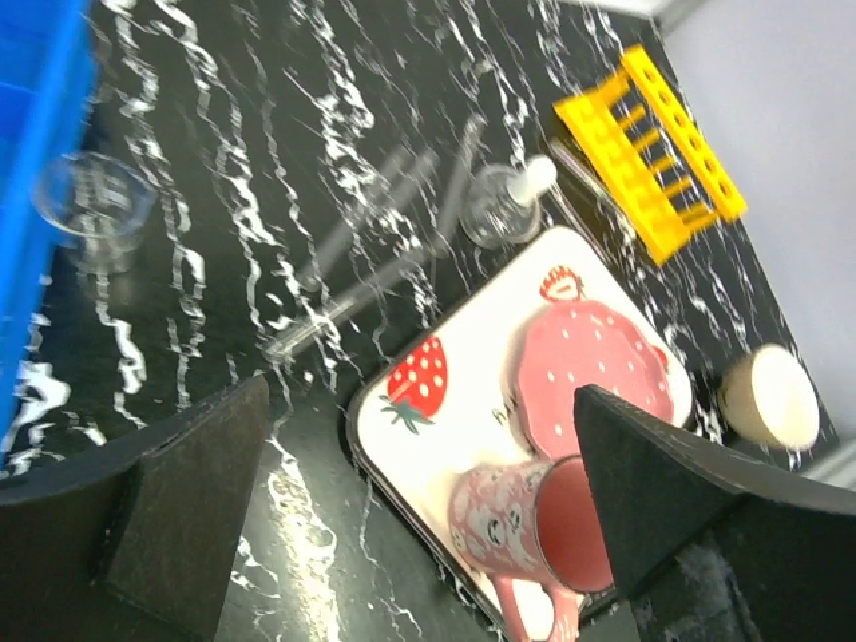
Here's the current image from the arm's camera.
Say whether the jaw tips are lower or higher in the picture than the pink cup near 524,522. Higher
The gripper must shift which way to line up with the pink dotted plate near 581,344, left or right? right
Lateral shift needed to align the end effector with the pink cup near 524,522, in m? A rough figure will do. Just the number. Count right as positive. 0.06
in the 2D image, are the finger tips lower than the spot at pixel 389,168 Yes
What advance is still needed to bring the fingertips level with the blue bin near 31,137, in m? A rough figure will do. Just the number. 0.19
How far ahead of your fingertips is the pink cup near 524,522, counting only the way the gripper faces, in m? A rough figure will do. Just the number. 0.04
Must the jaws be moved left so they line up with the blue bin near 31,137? Yes
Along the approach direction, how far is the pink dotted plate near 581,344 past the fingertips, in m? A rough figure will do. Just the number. 0.25
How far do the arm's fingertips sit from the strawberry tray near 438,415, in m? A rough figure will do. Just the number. 0.30
